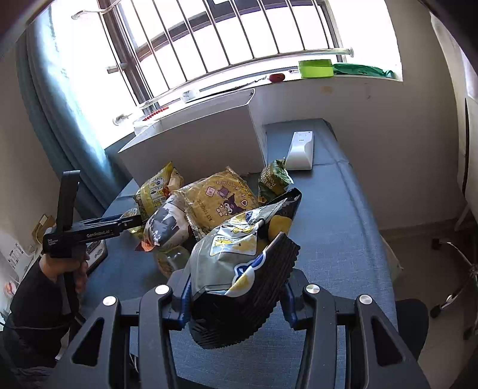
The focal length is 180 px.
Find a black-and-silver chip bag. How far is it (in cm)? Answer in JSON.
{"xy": [239, 269], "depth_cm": 8.0}
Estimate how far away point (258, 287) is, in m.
0.072
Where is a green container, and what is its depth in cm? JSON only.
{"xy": [316, 68], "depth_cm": 33.6}
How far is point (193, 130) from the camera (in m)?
0.268
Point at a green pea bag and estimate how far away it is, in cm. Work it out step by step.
Pixel: (272, 176)
Opposite edges: (258, 187), (288, 173)
Apparent size = sqrt((288 - 258)^2 + (187 - 173)^2) = 33 px
Actual size ≈ 4.3 cm
Distance from the camera = focal length * actual size / apparent size = 180 * 4.3 / 33 = 23.5 cm
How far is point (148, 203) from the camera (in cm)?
25.8
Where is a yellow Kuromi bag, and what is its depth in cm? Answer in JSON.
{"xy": [220, 200], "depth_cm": 22.3}
